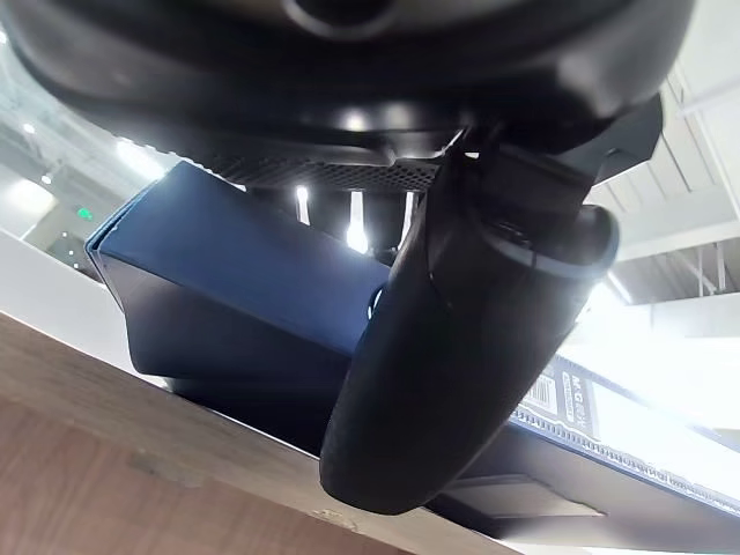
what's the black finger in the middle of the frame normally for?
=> Gripping and holding objects
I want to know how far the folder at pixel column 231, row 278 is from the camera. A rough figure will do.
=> That's 8 centimetres.
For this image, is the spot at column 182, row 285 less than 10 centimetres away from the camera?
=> yes
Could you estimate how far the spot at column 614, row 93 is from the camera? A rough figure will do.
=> That's 4 centimetres.
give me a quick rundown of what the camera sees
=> A black gripper finger hangs down in front of a dark blue, box-like item with a printed label strip toward the right. Below it is a pale edge with a wood-toned surface, and a dark perforated panel sits behind. The background is a bright indoor space with a white ceiling.
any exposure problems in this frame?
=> Yes, the right side and the ceiling lights are blown out, with haze over the image.
